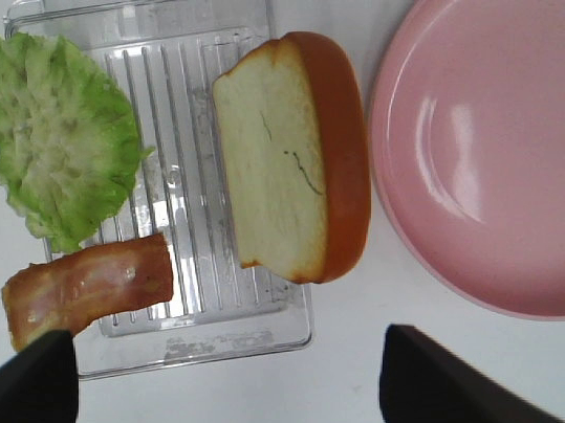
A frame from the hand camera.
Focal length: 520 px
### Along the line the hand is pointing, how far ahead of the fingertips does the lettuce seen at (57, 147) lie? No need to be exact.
18 centimetres

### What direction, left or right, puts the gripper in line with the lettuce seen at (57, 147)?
left

